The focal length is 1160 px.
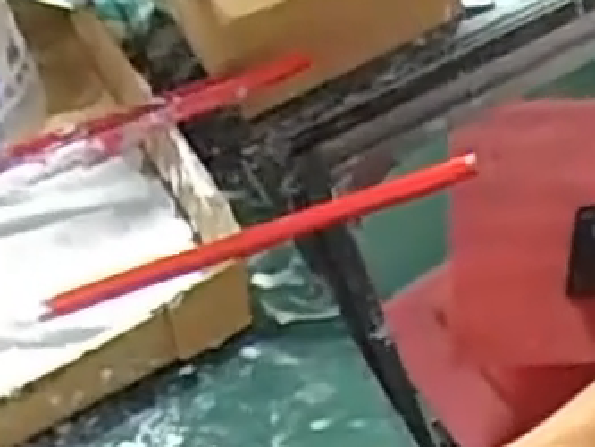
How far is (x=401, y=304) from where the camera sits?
1.088 meters

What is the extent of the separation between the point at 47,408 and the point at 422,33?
0.275 meters

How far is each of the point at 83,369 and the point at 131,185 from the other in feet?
0.456

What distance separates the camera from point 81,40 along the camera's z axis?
730mm

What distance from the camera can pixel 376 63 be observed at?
64.3 cm

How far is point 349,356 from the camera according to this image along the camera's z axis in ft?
1.648

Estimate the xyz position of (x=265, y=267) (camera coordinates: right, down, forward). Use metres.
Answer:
(-0.013, 0.020, 0.551)

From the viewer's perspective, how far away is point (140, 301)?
0.539 meters

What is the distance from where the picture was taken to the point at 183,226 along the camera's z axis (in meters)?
0.591

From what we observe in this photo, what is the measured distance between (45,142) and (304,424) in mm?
231

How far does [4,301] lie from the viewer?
1.882ft

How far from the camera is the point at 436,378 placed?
1069mm

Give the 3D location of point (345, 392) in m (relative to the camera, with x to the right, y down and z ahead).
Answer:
(0.021, 0.070, 0.491)

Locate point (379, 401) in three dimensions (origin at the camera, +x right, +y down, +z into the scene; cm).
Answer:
(3.5, 7.3, 48.5)

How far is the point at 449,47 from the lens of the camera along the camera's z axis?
2.078 feet

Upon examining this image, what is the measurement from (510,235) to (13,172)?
58.8 cm

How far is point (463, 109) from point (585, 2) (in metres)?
0.094
